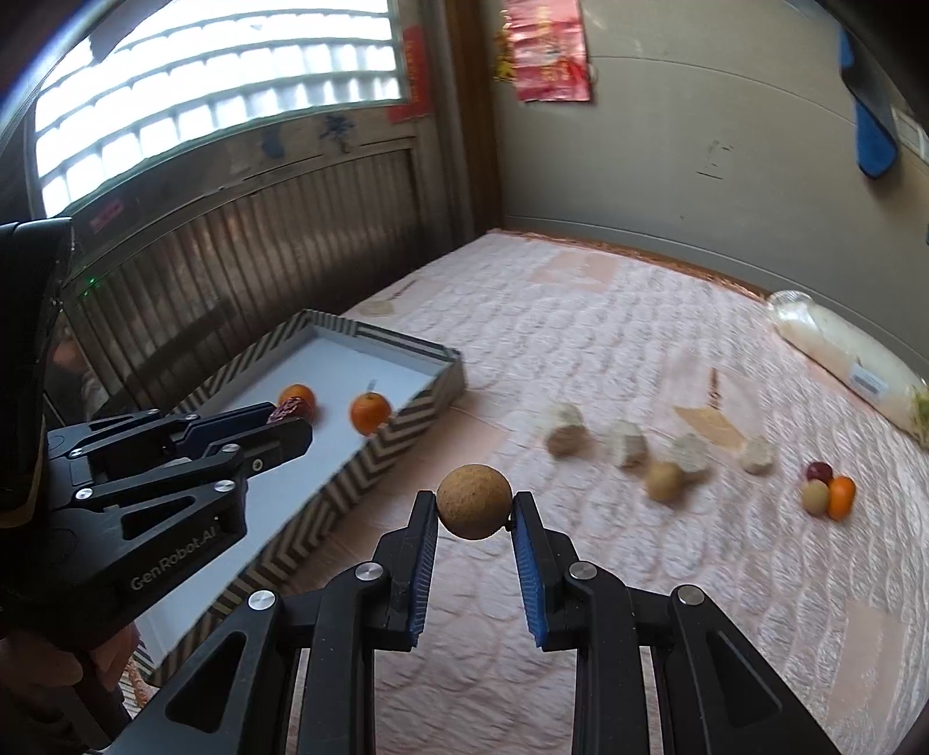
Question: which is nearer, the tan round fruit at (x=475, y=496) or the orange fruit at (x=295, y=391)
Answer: The tan round fruit.

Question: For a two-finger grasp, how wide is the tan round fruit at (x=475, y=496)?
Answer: 2.4 cm.

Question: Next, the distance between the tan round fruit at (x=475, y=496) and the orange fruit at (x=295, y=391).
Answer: 22.3 cm.

